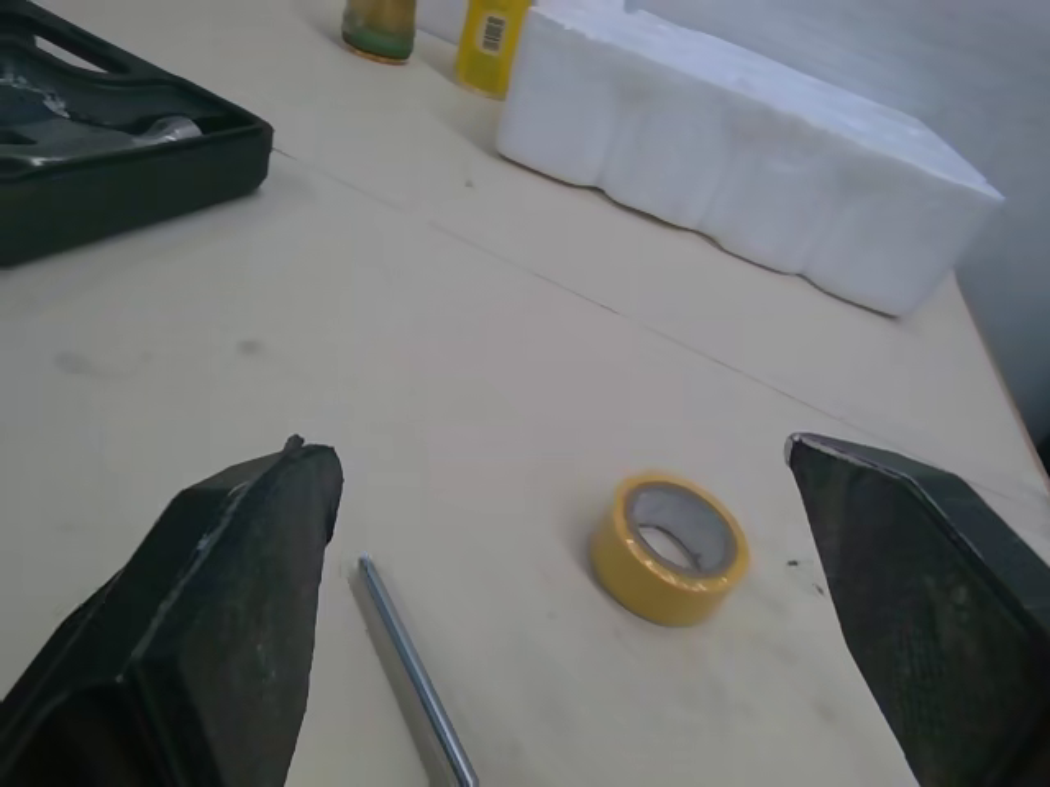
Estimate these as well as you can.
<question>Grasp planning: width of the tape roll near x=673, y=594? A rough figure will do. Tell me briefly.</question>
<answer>Looks like 4 centimetres.</answer>
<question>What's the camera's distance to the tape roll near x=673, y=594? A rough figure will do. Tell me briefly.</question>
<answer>Looks like 18 centimetres.</answer>
